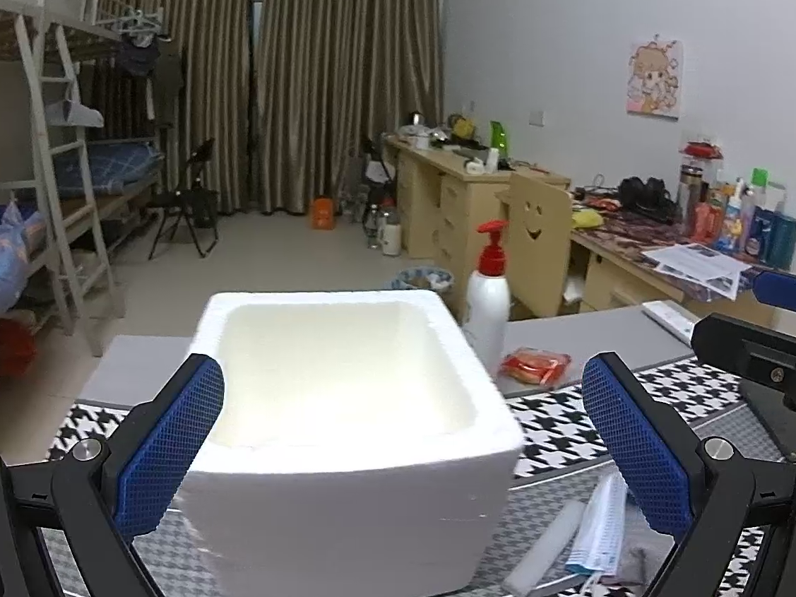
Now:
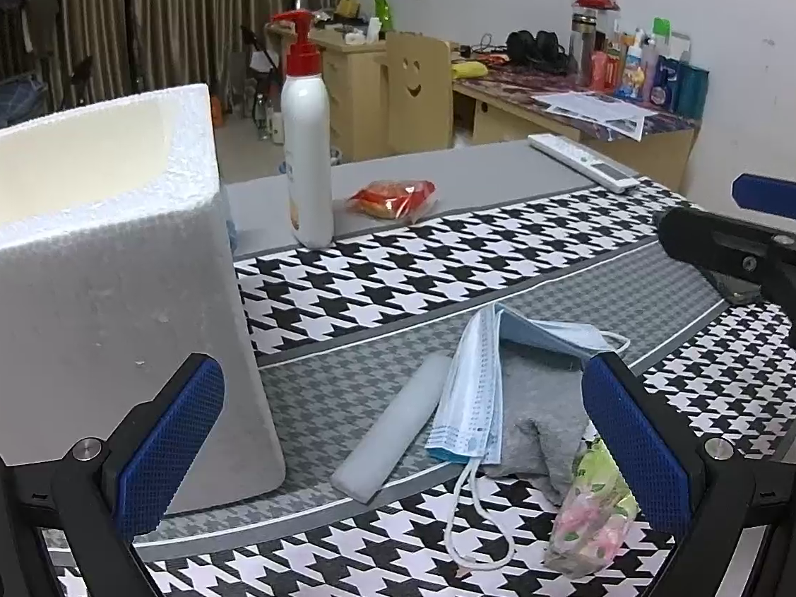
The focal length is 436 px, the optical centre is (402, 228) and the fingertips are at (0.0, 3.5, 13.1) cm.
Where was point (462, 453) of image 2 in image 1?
[590, 568]
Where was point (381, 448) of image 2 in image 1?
[536, 563]
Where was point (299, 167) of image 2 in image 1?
[480, 344]
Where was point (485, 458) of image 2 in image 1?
[605, 571]
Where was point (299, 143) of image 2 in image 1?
[485, 329]
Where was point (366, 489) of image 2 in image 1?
[524, 589]
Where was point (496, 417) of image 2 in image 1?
[617, 545]
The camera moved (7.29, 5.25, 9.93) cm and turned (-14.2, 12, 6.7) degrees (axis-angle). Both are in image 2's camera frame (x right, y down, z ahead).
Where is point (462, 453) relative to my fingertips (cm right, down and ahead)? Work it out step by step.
Same point in image 1: (590, 568)
Lens distortion: too large to triangulate
Depth ≈ 18.5 cm
Right of the camera ≈ 2.8 cm
Down from the camera ≈ 10.6 cm
Offset = (right, down, depth) − fingertips = (2.8, 10.6, 18.5) − (0.0, 3.5, 13.1) = (2.8, 7.1, 5.4) cm
Is that point where the fingertips would close? no
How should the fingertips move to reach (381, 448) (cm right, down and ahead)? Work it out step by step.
Same point in image 1: (536, 563)
Lens distortion: too large to triangulate
Depth ≈ 19.4 cm
Right of the camera ≈ -1.0 cm
Down from the camera ≈ 10.8 cm
Offset = (right, down, depth) − fingertips = (-1.0, 10.8, 19.4) − (0.0, 3.5, 13.1) = (-1.0, 7.3, 6.3) cm
Is that point where the fingertips would close? no
